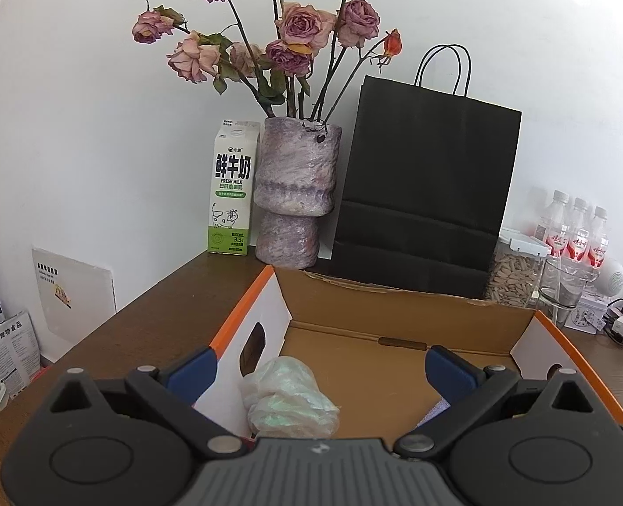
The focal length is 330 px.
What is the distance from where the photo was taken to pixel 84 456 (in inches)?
1.71

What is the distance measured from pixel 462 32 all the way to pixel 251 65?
40.0cm

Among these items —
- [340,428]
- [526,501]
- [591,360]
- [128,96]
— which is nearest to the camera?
[526,501]

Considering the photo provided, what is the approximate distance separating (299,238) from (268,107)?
0.719 feet

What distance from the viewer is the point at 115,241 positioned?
0.74 meters

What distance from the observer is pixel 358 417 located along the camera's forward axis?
0.835 feet

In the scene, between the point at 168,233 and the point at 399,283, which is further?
the point at 168,233

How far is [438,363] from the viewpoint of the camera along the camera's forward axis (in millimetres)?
122

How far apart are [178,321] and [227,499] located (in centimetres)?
34.8

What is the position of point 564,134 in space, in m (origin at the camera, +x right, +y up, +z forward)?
(0.505, 0.248, 0.484)

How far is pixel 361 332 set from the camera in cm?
37.3

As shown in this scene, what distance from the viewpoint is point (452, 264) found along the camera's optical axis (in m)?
0.49

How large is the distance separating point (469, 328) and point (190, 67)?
488 millimetres

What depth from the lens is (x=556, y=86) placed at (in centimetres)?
45.8

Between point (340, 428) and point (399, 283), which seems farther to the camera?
point (399, 283)

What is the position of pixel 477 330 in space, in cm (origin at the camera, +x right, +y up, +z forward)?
(20.0, -9.2, 35.1)

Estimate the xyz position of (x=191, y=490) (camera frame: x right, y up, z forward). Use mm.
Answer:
(-21, -40, 42)

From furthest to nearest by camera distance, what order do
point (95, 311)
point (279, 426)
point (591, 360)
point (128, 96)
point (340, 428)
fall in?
point (95, 311)
point (128, 96)
point (591, 360)
point (340, 428)
point (279, 426)

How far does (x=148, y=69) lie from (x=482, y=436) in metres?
0.82

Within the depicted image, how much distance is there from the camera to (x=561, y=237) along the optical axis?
0.49 metres

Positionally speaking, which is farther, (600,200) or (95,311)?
(95,311)

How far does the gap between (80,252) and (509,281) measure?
3.455ft

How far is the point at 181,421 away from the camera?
6.5 centimetres
